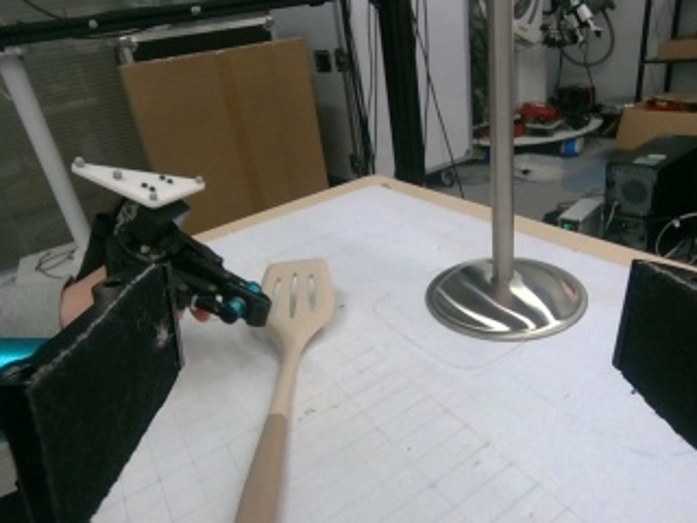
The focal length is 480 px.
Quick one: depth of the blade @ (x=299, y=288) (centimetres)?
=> 46.7 centimetres from the camera.
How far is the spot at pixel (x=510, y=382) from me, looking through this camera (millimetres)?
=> Close to 354 millimetres.
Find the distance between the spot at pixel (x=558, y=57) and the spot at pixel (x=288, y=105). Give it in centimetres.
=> That's roughly 235.6 centimetres.
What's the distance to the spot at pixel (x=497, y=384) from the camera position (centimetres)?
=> The spot at pixel (x=497, y=384) sits about 35.5 centimetres away.
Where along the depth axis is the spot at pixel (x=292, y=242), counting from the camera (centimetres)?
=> I'd say 65.3 centimetres.
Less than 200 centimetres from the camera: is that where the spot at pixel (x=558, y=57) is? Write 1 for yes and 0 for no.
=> 0
